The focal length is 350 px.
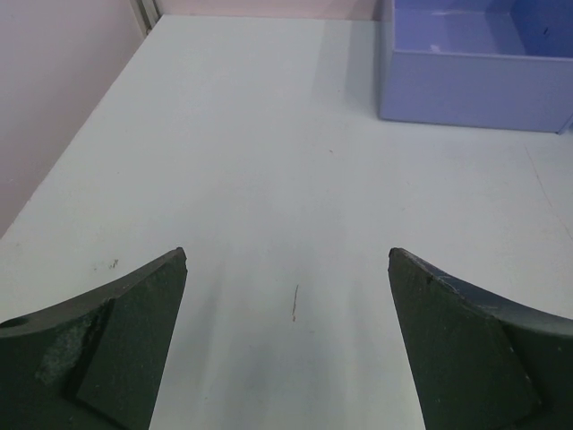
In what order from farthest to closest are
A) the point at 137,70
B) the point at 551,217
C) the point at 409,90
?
the point at 137,70
the point at 409,90
the point at 551,217

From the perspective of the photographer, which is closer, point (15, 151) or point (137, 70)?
point (15, 151)

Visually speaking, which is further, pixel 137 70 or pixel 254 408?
pixel 137 70

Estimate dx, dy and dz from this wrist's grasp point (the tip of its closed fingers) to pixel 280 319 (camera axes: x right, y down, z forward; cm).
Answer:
(-0.4, 4.9, 8.2)

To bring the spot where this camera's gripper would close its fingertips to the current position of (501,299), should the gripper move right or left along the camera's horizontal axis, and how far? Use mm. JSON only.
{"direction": "right", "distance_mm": 59}

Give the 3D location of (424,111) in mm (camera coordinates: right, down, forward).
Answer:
(124, -97, 319)

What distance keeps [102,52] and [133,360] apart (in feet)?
1.520

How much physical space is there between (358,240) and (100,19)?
1.392 ft

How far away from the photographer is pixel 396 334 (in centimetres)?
22.2

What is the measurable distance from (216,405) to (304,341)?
0.064 metres

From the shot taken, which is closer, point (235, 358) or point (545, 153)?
point (235, 358)

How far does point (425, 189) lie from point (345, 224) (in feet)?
0.255

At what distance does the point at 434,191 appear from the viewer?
28.8 centimetres

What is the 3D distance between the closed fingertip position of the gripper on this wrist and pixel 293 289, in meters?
0.099

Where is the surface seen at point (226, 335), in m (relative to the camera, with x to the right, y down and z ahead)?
(-0.041, 0.076, 0.226)

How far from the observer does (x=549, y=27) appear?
348 millimetres

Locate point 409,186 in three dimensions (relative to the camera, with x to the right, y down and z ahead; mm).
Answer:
(100, -26, 292)

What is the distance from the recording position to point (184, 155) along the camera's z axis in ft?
1.064

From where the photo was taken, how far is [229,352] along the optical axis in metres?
0.220

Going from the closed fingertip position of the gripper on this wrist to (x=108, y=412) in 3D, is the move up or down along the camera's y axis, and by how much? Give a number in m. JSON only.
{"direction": "down", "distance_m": 0.032}

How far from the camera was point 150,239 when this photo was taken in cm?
27.1

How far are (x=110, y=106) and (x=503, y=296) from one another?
15.92 inches

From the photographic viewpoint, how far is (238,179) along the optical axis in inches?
11.98

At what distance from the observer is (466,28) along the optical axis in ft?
1.394

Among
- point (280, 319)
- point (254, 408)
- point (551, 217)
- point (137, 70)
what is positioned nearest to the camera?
point (254, 408)

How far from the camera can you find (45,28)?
1.169 ft

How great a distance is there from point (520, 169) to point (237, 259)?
251mm
